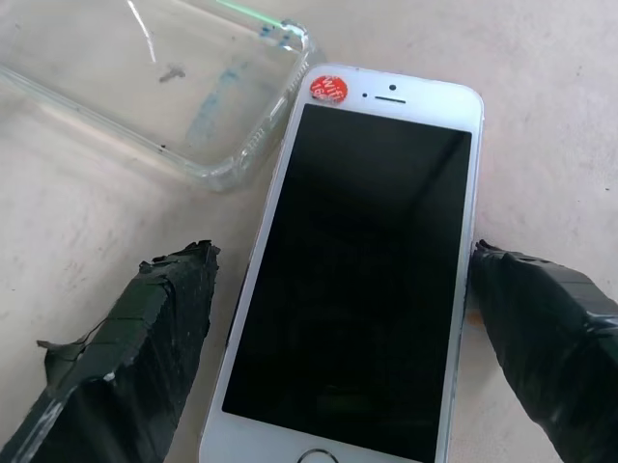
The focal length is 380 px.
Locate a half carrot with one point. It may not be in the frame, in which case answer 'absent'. absent
quick q: point (492, 421) under 50 millimetres from the cam? No
Where in the image do you see the black screen, and how far from the camera (in mm)? It may not be in the frame, in which case answer 'absent'. (357, 270), 96 millimetres
Please give distance of point (340, 307) from point (462, 143). Approx. 59 millimetres
